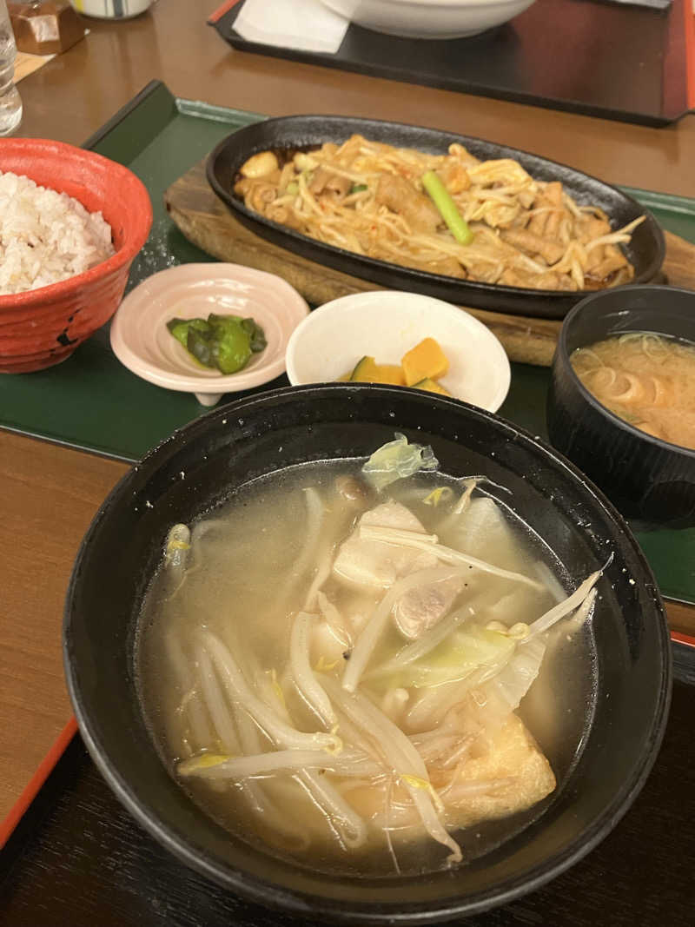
- Before I go further, how long is the white bowl in background at <394, 338>, in millimeters? Return JSON.
- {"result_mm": 86}
- Compare the pink small dish at <198, 302> with the fried tofu slice at <499, 778>: which one is closer to the camera? Return JSON.
- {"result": "fried tofu slice"}
- How long is the pink small dish at <198, 302> in reality, in millimeters? Return JSON.
- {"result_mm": 84}
